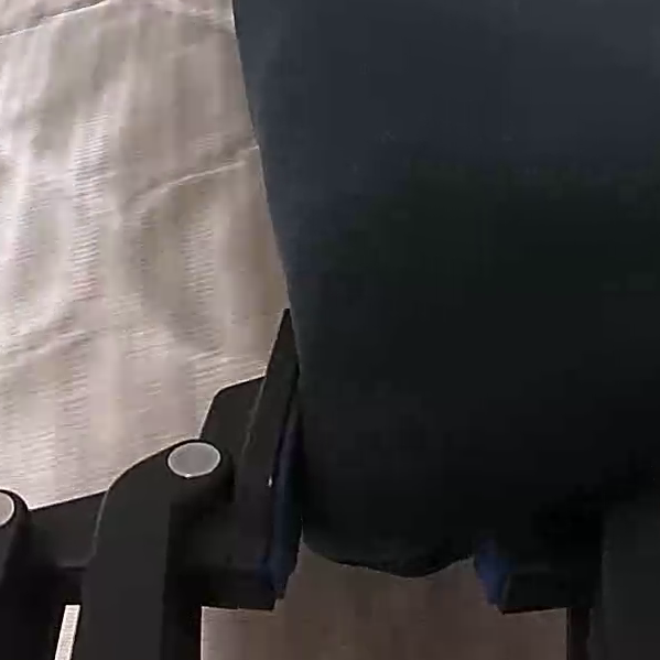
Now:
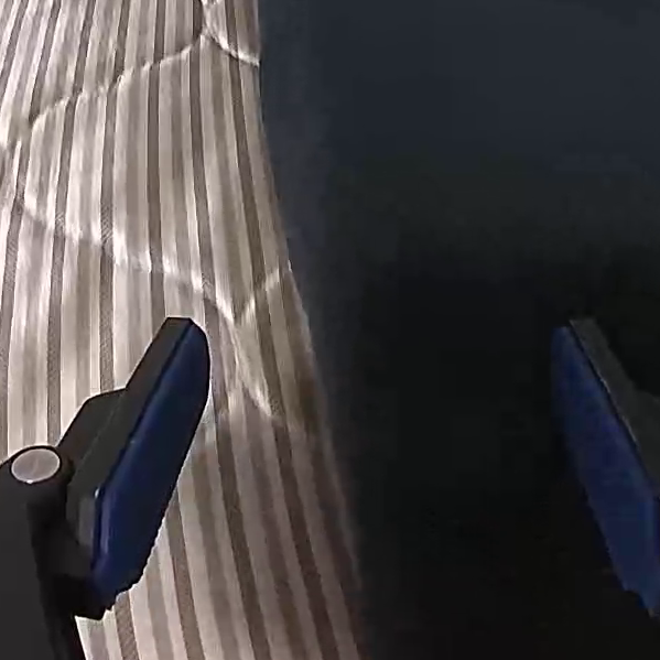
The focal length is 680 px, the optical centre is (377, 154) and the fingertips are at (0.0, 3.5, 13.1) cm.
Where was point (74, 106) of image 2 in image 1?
[7, 42]
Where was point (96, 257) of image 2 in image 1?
out of view
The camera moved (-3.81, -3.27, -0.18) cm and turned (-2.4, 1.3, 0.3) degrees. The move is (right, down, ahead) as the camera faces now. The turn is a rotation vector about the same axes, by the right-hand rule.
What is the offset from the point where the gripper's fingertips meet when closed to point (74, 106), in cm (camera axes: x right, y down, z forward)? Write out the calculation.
Same point in image 1: (7, 42)
Lens distortion: too large to triangulate
Depth by eye ≈ 22.0 cm
Right of the camera ≈ -10.6 cm
Down from the camera ≈ -1.7 cm
Offset = (right, down, depth) − fingertips = (-10.6, -1.7, 22.0) − (0.0, 3.5, 13.1) = (-10.6, -5.2, 8.9) cm
If I closed now, would that point be between the fingertips? no
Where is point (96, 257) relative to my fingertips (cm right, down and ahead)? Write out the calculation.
Same point in image 1: out of view, so can't triangulate
Depth by eye ≈ 18.5 cm
Right of the camera ≈ -8.2 cm
Down from the camera ≈ 3.0 cm
Offset = (right, down, depth) − fingertips = (-8.2, 3.0, 18.5) − (0.0, 3.5, 13.1) = (-8.2, -0.5, 5.4) cm
If I closed now, would that point be between the fingertips? no
